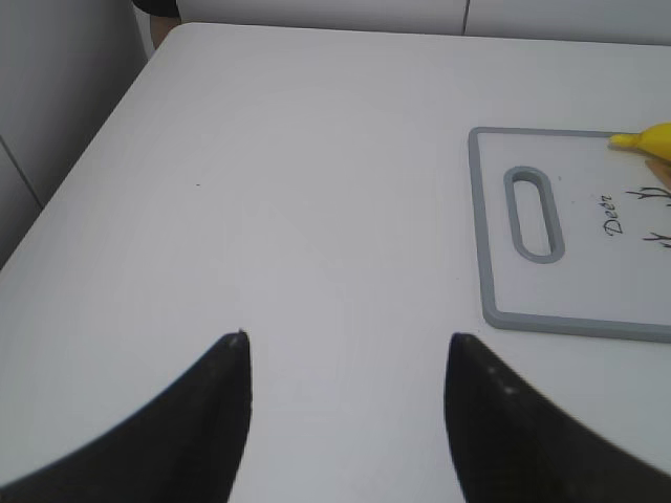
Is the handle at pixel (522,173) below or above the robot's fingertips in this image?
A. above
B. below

A

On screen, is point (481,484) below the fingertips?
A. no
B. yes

B

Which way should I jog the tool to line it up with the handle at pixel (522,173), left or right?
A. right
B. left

A

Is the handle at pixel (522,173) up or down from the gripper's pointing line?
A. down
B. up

A

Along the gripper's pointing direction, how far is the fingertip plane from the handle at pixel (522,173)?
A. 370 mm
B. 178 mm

A

